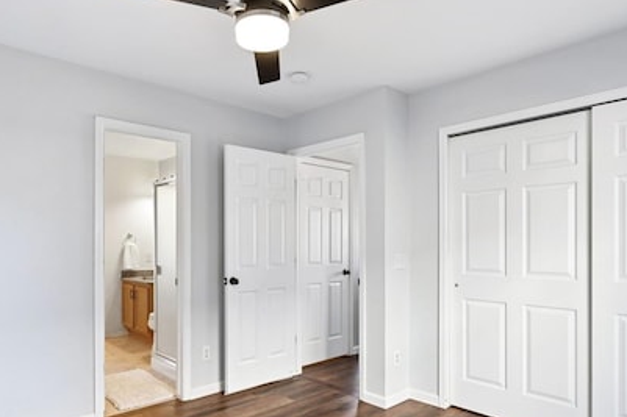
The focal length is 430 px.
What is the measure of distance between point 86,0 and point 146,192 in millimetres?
4275

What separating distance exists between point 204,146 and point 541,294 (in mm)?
2793

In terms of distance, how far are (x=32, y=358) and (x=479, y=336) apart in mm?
3161

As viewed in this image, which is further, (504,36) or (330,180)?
(330,180)

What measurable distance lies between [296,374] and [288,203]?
5.40ft

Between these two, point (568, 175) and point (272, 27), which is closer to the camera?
point (272, 27)

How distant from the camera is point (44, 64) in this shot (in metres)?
2.74

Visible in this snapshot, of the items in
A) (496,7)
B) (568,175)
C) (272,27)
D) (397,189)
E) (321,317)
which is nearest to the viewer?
(272,27)

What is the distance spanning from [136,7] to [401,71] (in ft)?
6.11

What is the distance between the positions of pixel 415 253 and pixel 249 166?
5.24ft

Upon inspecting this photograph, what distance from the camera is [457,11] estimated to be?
250 cm

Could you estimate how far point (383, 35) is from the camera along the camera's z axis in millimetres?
2724

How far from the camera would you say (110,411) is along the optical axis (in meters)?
2.99

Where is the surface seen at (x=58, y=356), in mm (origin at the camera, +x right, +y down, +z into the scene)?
(-1727, 1003, 2633)

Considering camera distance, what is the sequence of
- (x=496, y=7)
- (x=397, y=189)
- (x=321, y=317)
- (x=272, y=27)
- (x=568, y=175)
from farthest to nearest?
(x=321, y=317) → (x=397, y=189) → (x=568, y=175) → (x=496, y=7) → (x=272, y=27)

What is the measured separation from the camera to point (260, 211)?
150 inches

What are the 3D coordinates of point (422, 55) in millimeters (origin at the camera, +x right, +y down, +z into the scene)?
(705, -1009, 3028)

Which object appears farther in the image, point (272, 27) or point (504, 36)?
point (504, 36)

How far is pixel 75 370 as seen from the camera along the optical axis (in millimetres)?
2704

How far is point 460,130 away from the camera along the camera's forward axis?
11.3ft

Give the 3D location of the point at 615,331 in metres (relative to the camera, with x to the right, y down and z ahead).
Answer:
(1.80, 0.76, 2.74)

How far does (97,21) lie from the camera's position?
237 centimetres

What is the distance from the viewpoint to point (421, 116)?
12.0 feet
